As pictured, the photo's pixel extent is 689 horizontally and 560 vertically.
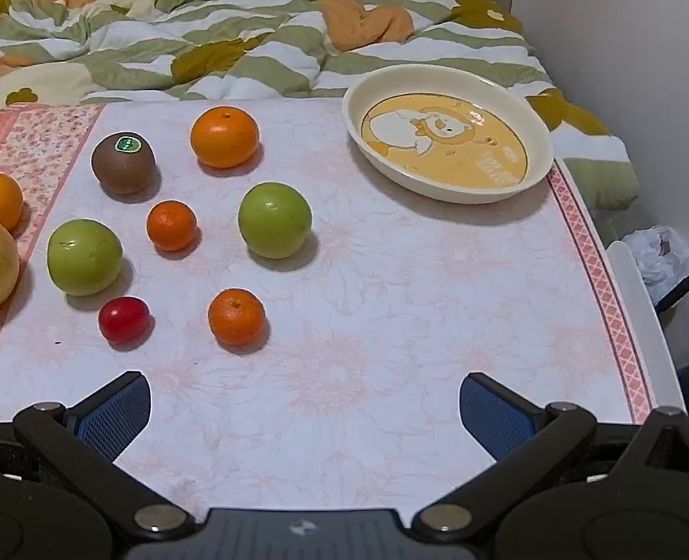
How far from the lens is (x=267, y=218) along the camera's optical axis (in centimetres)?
32.4

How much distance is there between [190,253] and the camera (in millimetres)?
351

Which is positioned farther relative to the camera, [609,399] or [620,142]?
[620,142]

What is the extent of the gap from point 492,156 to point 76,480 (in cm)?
44.9

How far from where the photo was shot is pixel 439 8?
1040mm

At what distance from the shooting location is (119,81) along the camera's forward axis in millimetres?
786

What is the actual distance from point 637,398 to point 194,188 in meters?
0.39

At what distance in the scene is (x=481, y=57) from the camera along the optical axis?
0.92m

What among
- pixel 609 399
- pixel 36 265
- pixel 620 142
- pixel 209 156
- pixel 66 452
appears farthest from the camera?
pixel 620 142

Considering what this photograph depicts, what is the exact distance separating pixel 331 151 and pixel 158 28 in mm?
726

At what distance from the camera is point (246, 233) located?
334mm

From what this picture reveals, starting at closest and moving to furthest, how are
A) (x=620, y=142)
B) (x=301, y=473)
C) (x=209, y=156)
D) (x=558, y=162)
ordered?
(x=301, y=473) < (x=209, y=156) < (x=558, y=162) < (x=620, y=142)

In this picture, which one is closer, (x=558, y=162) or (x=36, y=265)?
(x=36, y=265)

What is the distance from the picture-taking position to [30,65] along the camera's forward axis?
0.83 metres

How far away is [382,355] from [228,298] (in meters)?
0.11

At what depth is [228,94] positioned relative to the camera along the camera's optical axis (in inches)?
28.50

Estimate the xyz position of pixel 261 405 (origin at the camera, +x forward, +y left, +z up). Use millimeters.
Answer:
(288, 49, -77)

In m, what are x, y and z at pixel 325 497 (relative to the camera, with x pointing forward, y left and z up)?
(0.257, 0.009, -0.123)

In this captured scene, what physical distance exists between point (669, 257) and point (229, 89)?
2.696ft

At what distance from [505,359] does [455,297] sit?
0.193ft

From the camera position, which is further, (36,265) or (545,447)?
(36,265)

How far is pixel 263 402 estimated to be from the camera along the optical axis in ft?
0.95

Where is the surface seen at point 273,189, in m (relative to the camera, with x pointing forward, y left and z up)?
(0.330, 0.048, 0.062)
